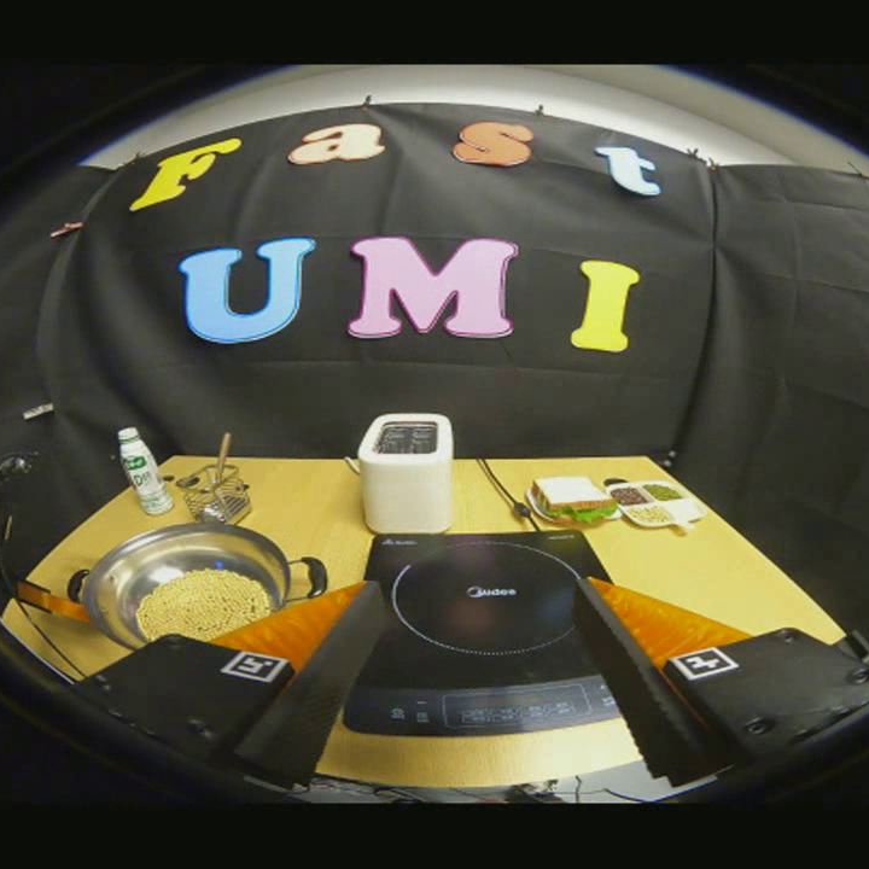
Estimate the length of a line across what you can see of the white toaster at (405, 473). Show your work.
Physical size ≈ 11.8 cm
Endpoints: (361, 473), (452, 473)
Size in pixels = 452 - 361 = 91 px
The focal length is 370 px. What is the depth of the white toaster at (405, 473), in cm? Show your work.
Distance from the camera = focal length × physical size / size in pixels = 370 × 11.8 / 91 = 48.0 cm
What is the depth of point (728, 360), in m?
0.85
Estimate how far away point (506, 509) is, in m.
0.60
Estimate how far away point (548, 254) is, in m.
0.74
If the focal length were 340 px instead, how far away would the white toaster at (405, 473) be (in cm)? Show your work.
Distance from the camera = focal length × physical size / size in pixels = 340 × 11.8 / 91 = 44.1 cm
